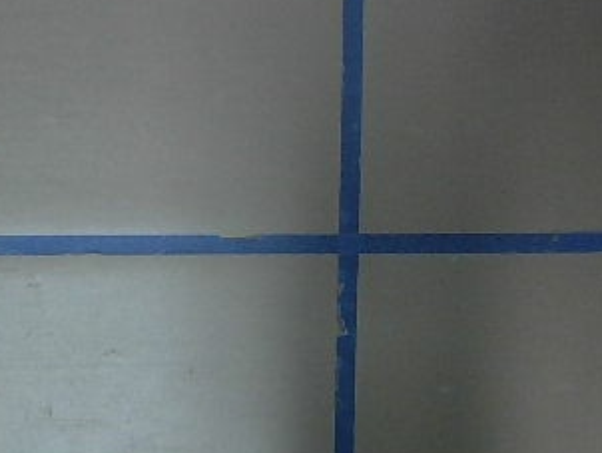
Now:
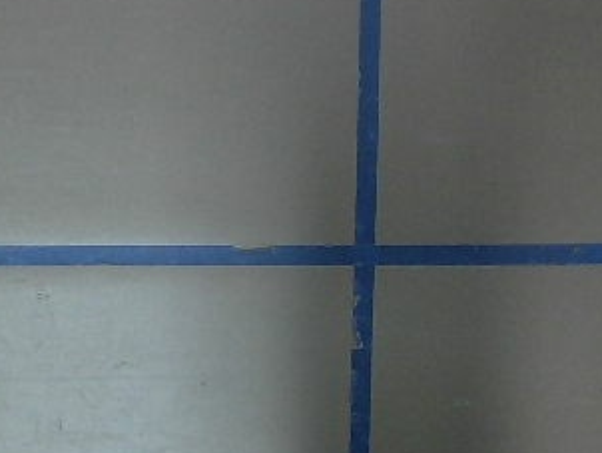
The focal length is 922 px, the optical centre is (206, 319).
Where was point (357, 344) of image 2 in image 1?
[342, 331]
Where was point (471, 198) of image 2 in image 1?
[453, 188]
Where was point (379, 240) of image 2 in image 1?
[363, 229]
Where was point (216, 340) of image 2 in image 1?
[203, 328]
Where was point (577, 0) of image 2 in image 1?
out of view
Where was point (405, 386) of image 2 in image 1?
[389, 372]
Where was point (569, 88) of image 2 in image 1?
[548, 80]
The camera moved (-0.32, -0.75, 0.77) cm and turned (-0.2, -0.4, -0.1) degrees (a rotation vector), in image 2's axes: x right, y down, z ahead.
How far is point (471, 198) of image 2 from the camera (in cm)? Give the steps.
Same point in image 1: (453, 188)
Lens distortion: small
Without the rotation = (453, 188) rotated by (0.2, 0.4, 0.1) degrees = (460, 185)
Disparity in y = 185 − 198 = -13 px
Pixels from centre = 185 − 319 = -134 px
Depth = (focal length × move down − pixels from centre × move ahead) ÷ disparity = (922 × (-0.75) − (-134) × 0.77) ÷ (-13) = (-691.5 − (-103.18)) ÷ (-13) = -588.32 ÷ (-13) = 45.3 cm
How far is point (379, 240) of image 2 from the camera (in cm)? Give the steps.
Same point in image 1: (363, 229)
Lens distortion: small
Without the rotation = (363, 229) rotated by (0.2, 0.4, 0.1) degrees = (370, 226)
Disparity in y = 226 − 240 = -14 px
Pixels from centre = 226 − 319 = -93 px
Depth = (focal length × move down − pixels from centre × move ahead) ÷ disparity = (922 × (-0.75) − (-93) × 0.77) ÷ (-14) = (-691.5 − (-71.61)) ÷ (-14) = -619.89 ÷ (-14) = 44.3 cm
